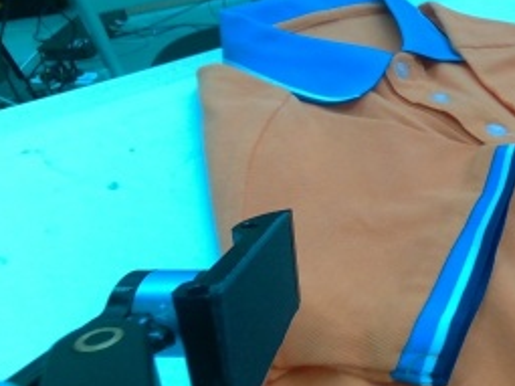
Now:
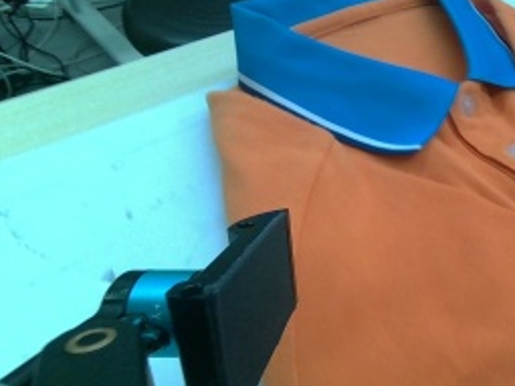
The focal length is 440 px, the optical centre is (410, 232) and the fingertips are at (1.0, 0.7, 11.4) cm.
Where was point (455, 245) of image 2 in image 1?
[380, 156]
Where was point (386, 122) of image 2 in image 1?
[333, 82]
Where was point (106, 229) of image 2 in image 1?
[113, 158]
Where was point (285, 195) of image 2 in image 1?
[248, 123]
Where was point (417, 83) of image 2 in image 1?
[358, 54]
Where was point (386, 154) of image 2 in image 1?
[333, 105]
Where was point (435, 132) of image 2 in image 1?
[373, 87]
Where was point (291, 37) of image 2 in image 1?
[263, 28]
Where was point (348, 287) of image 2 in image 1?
[291, 182]
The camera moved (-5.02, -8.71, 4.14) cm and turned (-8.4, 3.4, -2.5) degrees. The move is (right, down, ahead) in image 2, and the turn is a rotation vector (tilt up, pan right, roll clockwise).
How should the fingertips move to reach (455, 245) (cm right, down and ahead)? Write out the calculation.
Same point in image 1: (380, 156)
Lens distortion: small
Without the rotation = (380, 156) rotated by (8.4, -3.4, 2.5) degrees = (357, 85)
Shift in y = 85 - 245 = -160 px
Pixels from centre = 85 - 232 = -147 px
Depth = (focal length * move down - pixels from centre * move ahead) / shift = (440 * (-8.71) - (-147) * 4.14) / (-160) = (-3832.4 - (-608.58)) / (-160) = -3223.82 / (-160) = 20.1 cm
Right of the camera = (x - centre x) * depth / focal length = (455 - 410) * 20.1 / 440 = 2.1 cm
Down from the camera = (y - centre y) * depth / focal length = (245 - 232) * 20.1 / 440 = 0.6 cm
Offset = (right, down, depth) - fingertips = (2.1, 0.6, 20.1) - (1.0, 0.7, 11.4) = (1.1, -0.1, 8.7) cm
Between the fingers? no
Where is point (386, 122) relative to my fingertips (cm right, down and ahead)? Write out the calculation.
Same point in image 1: (333, 82)
Lens distortion: small
Without the rotation = (333, 82) rotated by (8.4, -3.4, 2.5) degrees = (308, -1)
Shift in y = -1 - 122 = -123 px
Pixels from centre = -1 - 232 = -233 px
Depth = (focal length * move down - pixels from centre * move ahead) / shift = (440 * (-8.71) - (-233) * 4.14) / (-123) = (-3832.4 - (-964.62)) / (-123) = -2867.78 / (-123) = 23.3 cm
Right of the camera = (x - centre x) * depth / focal length = (386 - 410) * 23.3 / 440 = -1.3 cm
Down from the camera = (y - centre y) * depth / focal length = (122 - 232) * 23.3 / 440 = -5.8 cm
Offset = (right, down, depth) - fingertips = (-1.3, -5.8, 23.3) - (1.0, 0.7, 11.4) = (-2.3, -6.5, 11.9) cm
Between the fingers? no
